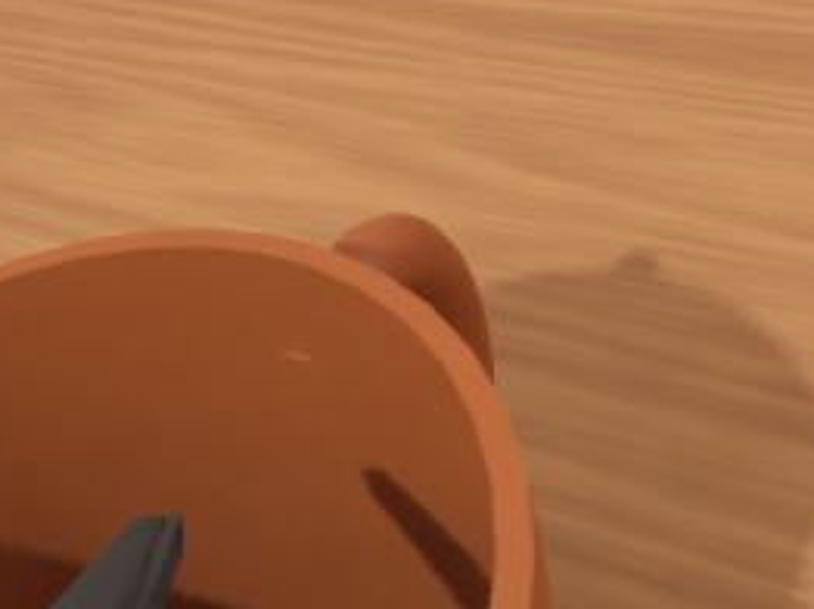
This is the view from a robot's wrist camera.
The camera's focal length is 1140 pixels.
For a straight-on approach to the spot at (x=433, y=585), what lateral and vertical repositioning does the gripper need first? Answer in a sentence.
Lining the jaws up with the spot at (x=433, y=585) requires a translation of 0.7 cm to the left and 3.2 cm down.
What distance lies between the mug @ (x=38, y=458) and the tips of the gripper? Answer in a sentence.
Measured at the fingertips, my distance to the mug @ (x=38, y=458) is 6.8 cm.
Relative to the TCP, is the spot at (x=141, y=128) off to the right? True or false?
false
Would the hand remain short of the spot at (x=141, y=128) following a 12 cm forward move along its axis? True or false?
true
